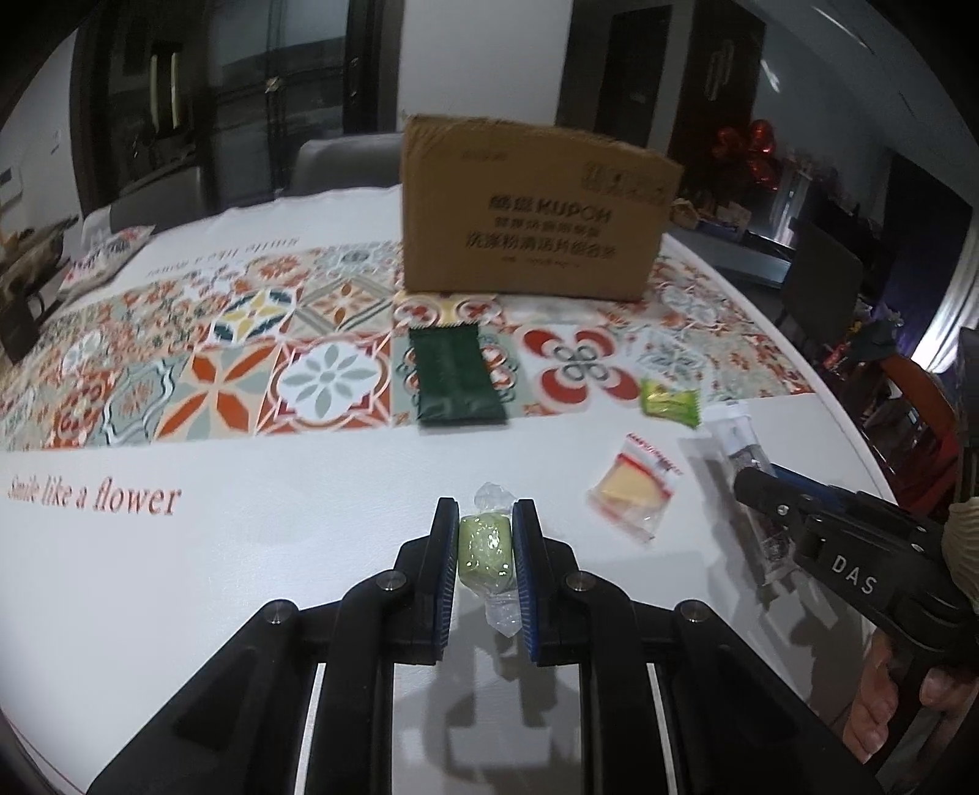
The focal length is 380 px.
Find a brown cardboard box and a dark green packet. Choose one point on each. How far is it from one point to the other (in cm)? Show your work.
Brown cardboard box: pixel (508, 208), depth ≈ 26.2 cm
Dark green packet: pixel (457, 393), depth ≈ 22.7 cm
Difference across the image ≈ 15.3 cm
Depth difference = 26.2 - 22.7 = 3.5 cm
Straight-line distance = sqrt(difference across the image^2 + depth difference^2) = sqrt(15.3^2 + 3.5^2) = 15.7 cm
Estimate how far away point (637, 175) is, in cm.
24.2
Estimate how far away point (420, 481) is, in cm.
19.4
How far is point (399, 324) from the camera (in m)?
0.286
